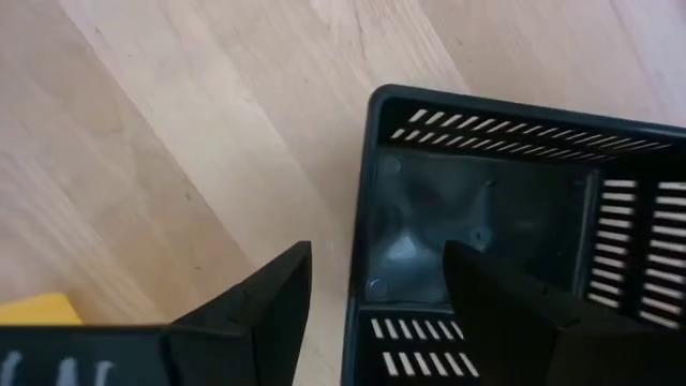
**What is the depth value of the black basket @ column 526, row 231 in cm? Answer in JSON.**
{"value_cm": 18.2}

**Could you tell me how far apart the black basket @ column 526, row 231 and the surface at column 272, row 102 really are in cm? Answer in JSON.**
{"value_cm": 14.5}

**Where along the depth axis is the surface at column 496, row 136, counting from the camera in cm? Answer in JSON.**
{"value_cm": 14.1}

**What distance is there between the surface at column 496, row 136 and the surface at column 452, row 354 in cm? Answer in JSON.**
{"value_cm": 9.3}

**Where along the depth axis is the surface at column 567, row 59, counting from the camera in cm? Answer in JSON.**
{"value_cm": 18.0}

**Depth to the surface at column 326, row 32, please. Answer in cm. Answer in JSON.**
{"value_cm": 16.2}

